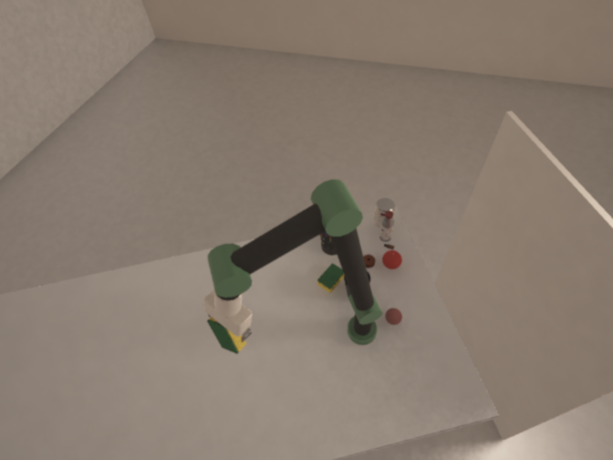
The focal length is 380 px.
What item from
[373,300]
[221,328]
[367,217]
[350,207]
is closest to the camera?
[350,207]

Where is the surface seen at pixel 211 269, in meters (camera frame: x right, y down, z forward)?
(-0.191, 0.080, 0.755)

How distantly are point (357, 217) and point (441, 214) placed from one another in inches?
88.07

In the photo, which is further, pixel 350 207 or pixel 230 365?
pixel 230 365

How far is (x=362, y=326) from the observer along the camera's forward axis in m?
1.192

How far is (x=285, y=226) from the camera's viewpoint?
72.5cm

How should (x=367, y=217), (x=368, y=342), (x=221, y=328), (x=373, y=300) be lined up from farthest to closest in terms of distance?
(x=367, y=217), (x=368, y=342), (x=373, y=300), (x=221, y=328)

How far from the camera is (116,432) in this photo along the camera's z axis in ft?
3.788

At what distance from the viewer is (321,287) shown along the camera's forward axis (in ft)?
4.601

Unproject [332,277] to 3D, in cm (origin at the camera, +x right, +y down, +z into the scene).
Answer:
(9.5, 17.6, 138.9)

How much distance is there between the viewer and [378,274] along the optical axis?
4.681 ft

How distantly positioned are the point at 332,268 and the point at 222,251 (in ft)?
2.342

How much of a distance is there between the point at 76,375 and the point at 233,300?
0.843m

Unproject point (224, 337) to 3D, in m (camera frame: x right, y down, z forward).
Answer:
(-0.203, 0.267, 0.938)

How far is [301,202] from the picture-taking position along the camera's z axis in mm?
2919

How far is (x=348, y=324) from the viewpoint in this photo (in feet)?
4.196

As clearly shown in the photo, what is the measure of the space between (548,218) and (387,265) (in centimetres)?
54.3

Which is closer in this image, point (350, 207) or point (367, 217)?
point (350, 207)

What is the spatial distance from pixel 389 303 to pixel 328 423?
1.464ft

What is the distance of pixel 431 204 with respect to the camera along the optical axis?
2.819 metres

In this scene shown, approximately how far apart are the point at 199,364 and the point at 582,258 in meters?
1.246

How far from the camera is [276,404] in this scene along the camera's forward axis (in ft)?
3.850

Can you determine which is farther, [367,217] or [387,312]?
[367,217]
